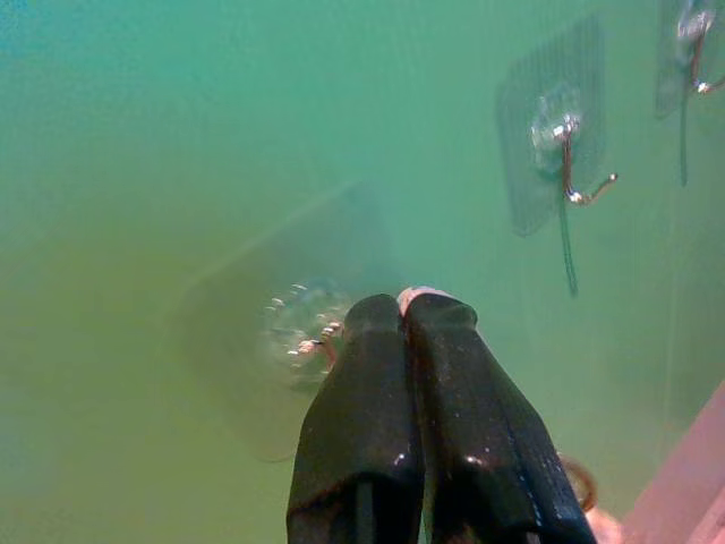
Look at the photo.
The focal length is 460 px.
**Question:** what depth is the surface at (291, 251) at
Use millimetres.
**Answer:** about 124 millimetres

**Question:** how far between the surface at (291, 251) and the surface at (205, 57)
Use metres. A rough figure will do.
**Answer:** about 0.05 metres

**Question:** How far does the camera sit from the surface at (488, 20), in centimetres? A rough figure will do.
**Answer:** about 14 centimetres

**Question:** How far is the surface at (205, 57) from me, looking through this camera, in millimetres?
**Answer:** about 102 millimetres

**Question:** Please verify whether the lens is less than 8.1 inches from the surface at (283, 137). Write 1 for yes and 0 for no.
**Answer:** 1

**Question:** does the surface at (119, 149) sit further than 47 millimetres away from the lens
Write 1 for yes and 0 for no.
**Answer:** 1

